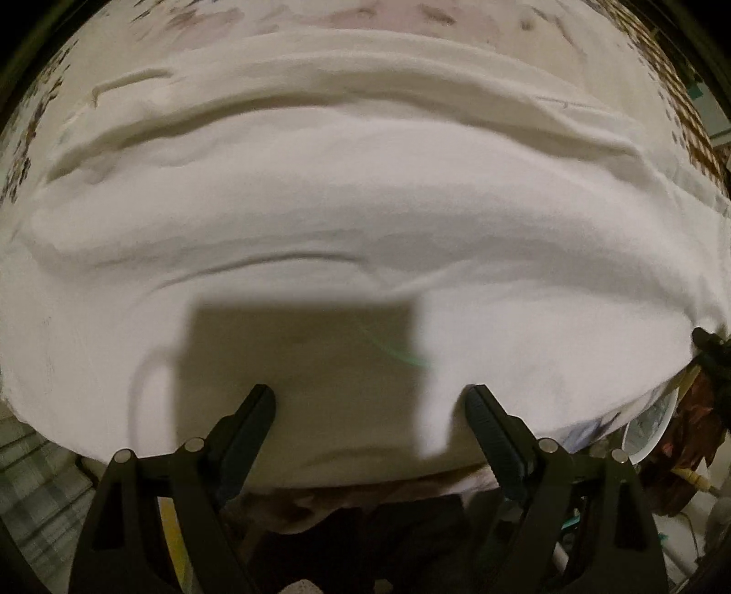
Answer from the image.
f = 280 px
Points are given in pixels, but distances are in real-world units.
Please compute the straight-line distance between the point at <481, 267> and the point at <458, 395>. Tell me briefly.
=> roughly 5.5 cm
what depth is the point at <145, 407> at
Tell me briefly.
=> Depth: 11.2 cm.
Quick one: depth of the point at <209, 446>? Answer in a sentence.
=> That's 6.7 cm.
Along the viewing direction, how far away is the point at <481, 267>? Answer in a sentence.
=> It's about 10.7 cm away.
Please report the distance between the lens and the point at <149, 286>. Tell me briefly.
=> Roughly 10.8 cm.
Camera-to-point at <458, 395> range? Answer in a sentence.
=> It's roughly 11.2 cm from the lens.
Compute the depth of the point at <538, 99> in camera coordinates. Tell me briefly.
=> Looks like 9.5 cm.
